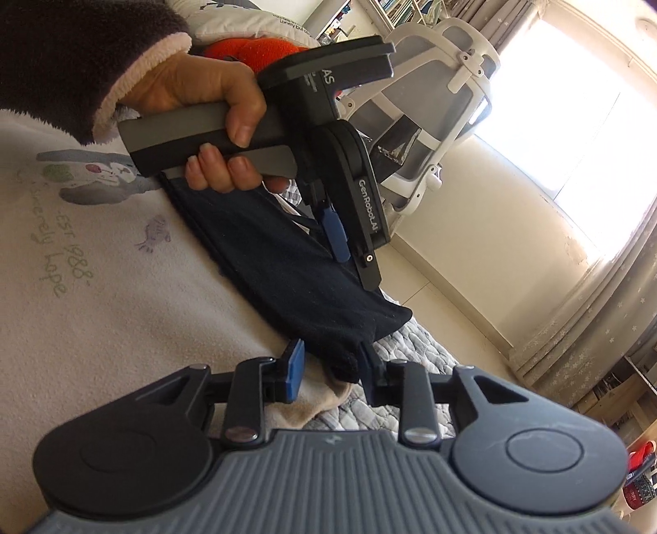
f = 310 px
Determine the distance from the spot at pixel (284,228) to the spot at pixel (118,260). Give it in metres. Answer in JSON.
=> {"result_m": 0.167}
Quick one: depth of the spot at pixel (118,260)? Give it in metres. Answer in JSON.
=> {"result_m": 0.141}
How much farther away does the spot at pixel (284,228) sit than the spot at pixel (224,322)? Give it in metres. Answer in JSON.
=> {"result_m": 0.128}
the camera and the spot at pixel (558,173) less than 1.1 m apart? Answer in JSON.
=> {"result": false}
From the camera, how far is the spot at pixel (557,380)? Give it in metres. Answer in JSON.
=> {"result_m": 1.530}
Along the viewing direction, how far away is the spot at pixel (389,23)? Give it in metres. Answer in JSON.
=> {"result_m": 1.379}
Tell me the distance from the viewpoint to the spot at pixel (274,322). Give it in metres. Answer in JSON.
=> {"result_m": 0.182}
